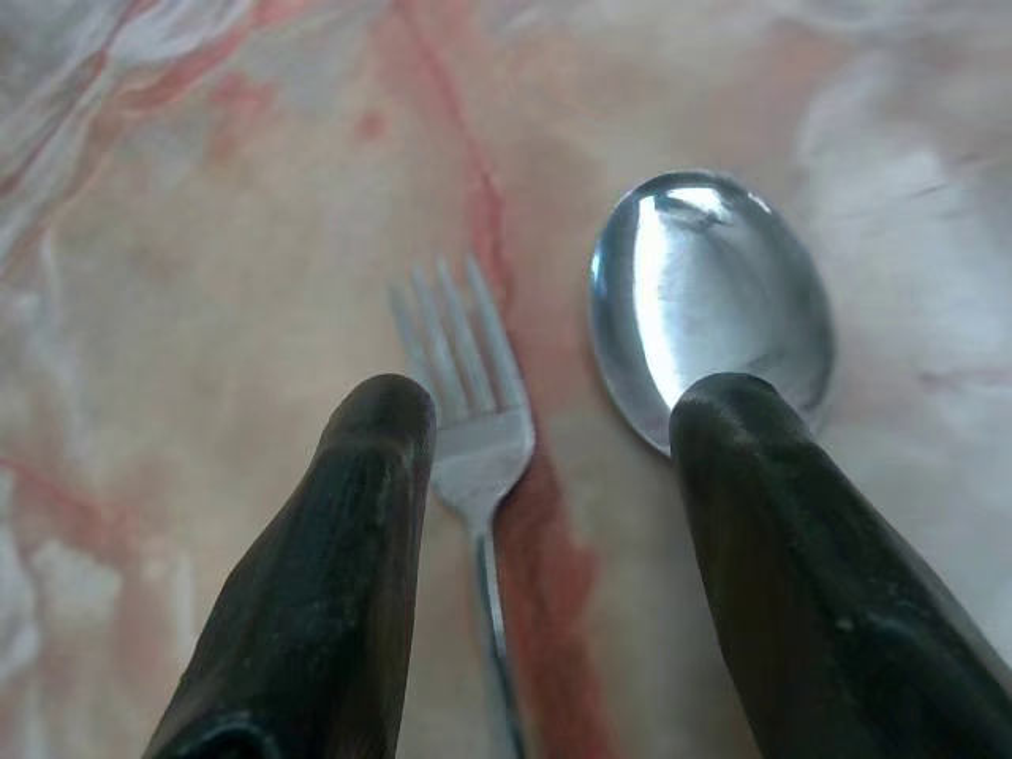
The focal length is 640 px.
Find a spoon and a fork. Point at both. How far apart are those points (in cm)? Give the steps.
Spoon: pixel (704, 283), depth: about 12.1 cm
Fork: pixel (486, 426), depth: about 12.8 cm
Offset across the image: about 5.0 cm
Depth offset = 12.8 - 12.1 = 0.7 cm
Straight-line distance = sqrt(offset across the image^2 + depth offset^2) = sqrt(5.0^2 + 0.7^2) = 5.0 cm
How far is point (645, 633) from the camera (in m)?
0.102
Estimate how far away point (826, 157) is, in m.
0.127
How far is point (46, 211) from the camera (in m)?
0.248
